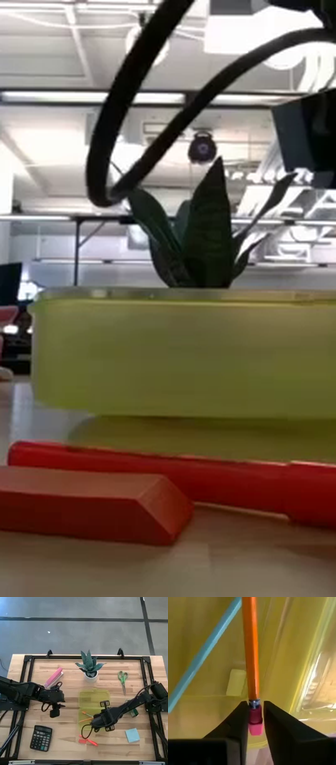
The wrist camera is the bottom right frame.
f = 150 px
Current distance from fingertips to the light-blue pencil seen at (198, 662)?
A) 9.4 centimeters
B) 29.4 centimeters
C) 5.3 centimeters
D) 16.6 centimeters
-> C) 5.3 centimeters
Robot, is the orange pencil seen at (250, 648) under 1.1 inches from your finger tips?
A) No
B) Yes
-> A) No
